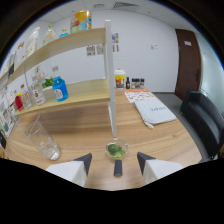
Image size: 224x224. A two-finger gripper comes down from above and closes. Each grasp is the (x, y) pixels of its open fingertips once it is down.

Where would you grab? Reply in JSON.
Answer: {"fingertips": [[105, 162], [132, 153]]}

